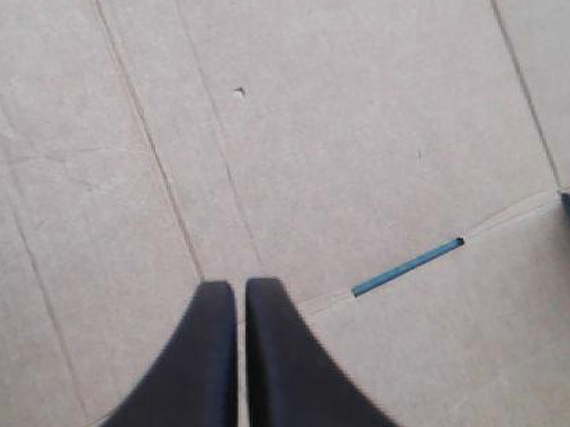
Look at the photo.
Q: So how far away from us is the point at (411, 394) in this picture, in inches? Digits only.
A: 11.4
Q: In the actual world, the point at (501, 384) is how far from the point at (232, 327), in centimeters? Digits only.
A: 23.9
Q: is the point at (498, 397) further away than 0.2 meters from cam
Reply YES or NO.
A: YES.
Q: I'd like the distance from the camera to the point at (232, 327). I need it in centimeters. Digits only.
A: 9.9
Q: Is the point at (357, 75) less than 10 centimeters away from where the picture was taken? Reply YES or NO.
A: NO.
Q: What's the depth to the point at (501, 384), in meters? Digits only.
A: 0.309
